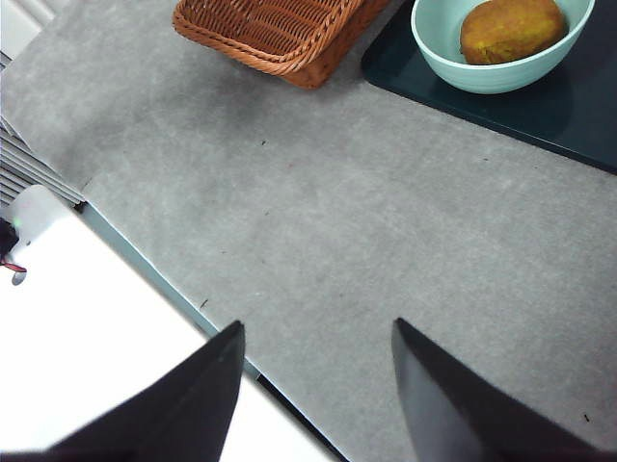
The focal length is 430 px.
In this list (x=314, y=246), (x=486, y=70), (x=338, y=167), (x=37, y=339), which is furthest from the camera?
(x=37, y=339)

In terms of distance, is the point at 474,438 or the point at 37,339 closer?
the point at 474,438

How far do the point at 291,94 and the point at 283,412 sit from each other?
28.6 centimetres

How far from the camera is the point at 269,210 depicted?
376 mm

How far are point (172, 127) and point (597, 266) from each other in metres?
0.404

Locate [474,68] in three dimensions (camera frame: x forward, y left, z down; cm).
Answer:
(29.2, -10.6, -10.8)

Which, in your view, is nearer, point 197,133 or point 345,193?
point 345,193

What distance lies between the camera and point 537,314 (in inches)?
10.72

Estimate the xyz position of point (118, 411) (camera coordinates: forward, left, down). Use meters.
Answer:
(0.078, 0.035, 0.032)

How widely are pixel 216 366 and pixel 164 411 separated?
0.77 inches

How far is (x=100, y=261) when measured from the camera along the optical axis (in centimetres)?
41.8

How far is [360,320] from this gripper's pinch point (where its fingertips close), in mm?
192

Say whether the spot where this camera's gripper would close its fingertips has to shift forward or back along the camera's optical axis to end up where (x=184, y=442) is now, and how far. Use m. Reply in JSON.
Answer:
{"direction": "back", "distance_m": 0.042}

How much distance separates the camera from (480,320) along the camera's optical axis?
0.926ft

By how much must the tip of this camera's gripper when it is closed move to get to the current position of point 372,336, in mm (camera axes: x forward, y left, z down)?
(178, -38, 45)

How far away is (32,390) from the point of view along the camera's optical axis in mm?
382

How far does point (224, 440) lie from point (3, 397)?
1.307 feet

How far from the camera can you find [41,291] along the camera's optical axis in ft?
1.403

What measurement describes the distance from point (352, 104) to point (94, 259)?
0.286 meters

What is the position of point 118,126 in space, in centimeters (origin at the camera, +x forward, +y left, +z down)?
(49.8, 22.6, -11.8)

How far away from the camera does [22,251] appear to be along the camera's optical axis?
46.1 centimetres

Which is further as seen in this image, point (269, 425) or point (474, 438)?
point (269, 425)

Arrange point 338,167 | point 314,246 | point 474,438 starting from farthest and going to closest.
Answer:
1. point 338,167
2. point 314,246
3. point 474,438

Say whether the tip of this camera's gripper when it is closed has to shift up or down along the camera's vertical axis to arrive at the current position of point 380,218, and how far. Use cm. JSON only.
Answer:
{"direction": "up", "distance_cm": 3.8}

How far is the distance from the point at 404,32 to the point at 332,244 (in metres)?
0.216

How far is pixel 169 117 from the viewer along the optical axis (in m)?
0.474

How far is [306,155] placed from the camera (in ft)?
1.269
